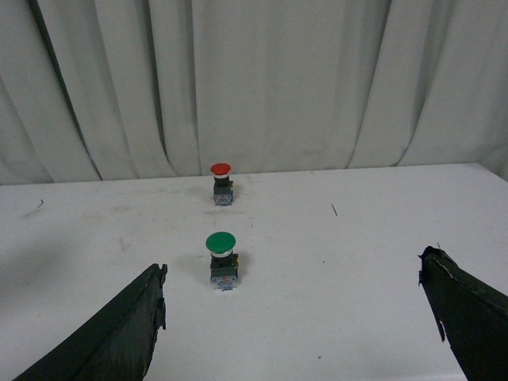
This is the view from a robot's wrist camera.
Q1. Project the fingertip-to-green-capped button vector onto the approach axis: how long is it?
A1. 9.6 inches.

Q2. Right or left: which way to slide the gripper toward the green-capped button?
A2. Left.

